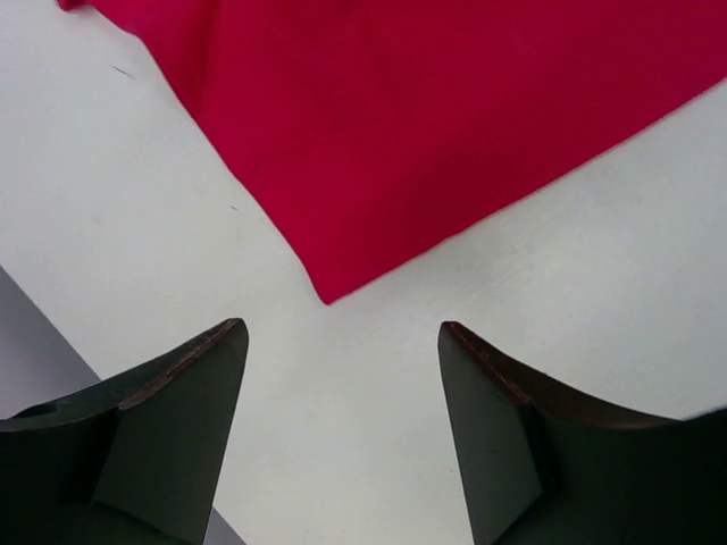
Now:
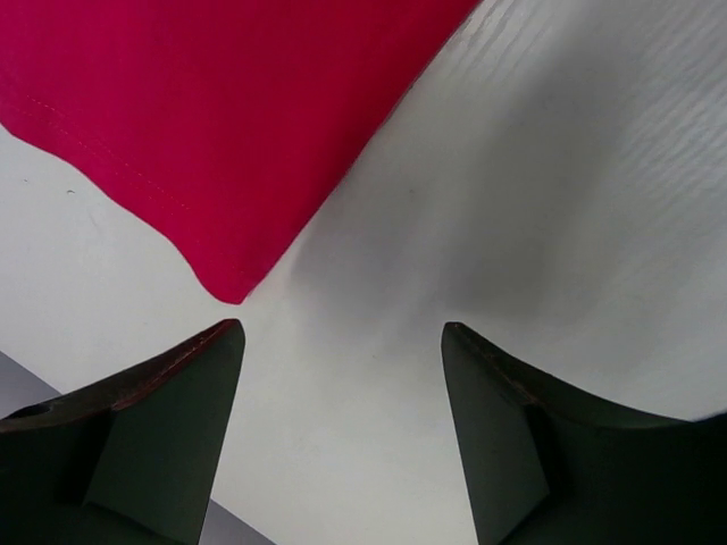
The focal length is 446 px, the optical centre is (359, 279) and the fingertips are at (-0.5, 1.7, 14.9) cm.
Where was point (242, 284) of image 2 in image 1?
[338, 291]
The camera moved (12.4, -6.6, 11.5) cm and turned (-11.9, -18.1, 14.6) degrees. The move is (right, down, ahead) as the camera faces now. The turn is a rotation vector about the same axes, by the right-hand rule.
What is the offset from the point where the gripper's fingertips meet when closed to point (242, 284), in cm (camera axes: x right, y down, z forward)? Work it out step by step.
Match in image 1: (338, 291)
Lens distortion: small
With the camera's turn undone = (338, 291) rotated by (11.9, 18.1, -14.6) degrees = (473, 183)
Disparity in x = 473 - 242 = 231 px
Pixels from centre = 473 - 359 = 114 px
Depth = (focal length × move right - pixels from centre × move ahead) / disparity = (446 × 12.4 - 114 × 11.5) / 231 = (5530.4 - 1311) / 231 = 4219.4 / 231 = 18.3 cm
Right of the camera = (x - centre x) × depth / focal length = (242 - 359) × 18.3 / 446 = -4.8 cm
Down from the camera = (y - centre y) × depth / focal length = (284 - 279) × 18.3 / 446 = 0.2 cm
Offset = (right, down, depth) - fingertips = (-4.8, 0.2, 18.3) - (-0.5, 1.7, 14.9) = (-4.3, -1.5, 3.4) cm
Between the fingers? no
